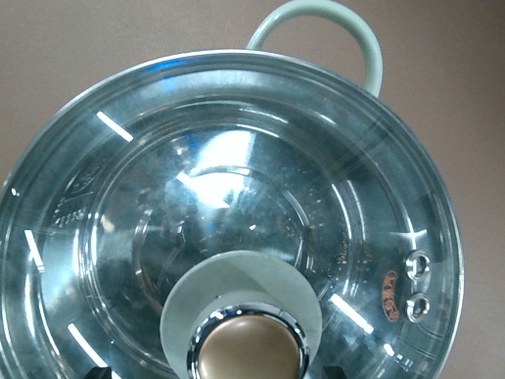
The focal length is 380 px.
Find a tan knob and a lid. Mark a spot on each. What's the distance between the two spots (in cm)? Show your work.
Tan knob: at (249, 358), depth ≈ 13.0 cm
Lid: at (192, 158), depth ≈ 21.9 cm
Difference across the image ≈ 9.2 cm
Depth difference = 21.9 − 13.0 = 8.9 cm
Straight-line distance = √(difference across the image² + depth difference²) = √(9.2² + 8.9²) = 12.8 cm
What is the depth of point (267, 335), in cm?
12.9
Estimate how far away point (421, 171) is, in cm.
18.1
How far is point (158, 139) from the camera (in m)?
0.202
